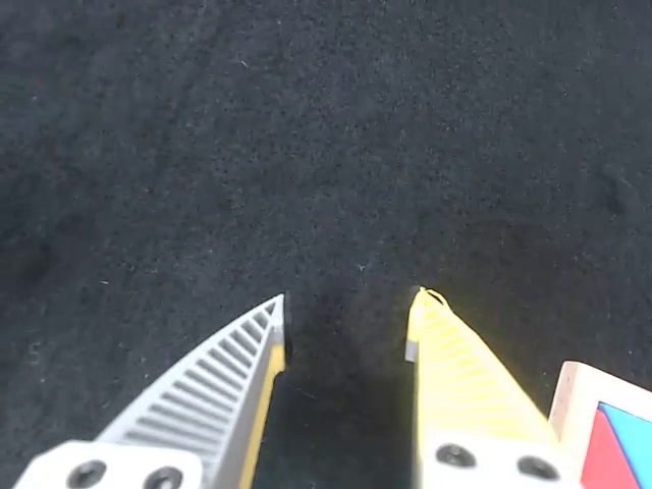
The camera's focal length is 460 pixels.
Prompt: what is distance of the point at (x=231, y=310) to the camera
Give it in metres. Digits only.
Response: 0.150

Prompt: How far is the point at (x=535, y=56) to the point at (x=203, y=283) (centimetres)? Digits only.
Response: 16.3

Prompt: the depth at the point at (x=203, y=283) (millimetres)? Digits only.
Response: 151

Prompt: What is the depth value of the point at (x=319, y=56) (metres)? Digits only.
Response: 0.176

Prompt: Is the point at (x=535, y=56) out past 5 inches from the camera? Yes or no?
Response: Yes

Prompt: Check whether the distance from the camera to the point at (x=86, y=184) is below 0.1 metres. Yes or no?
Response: No

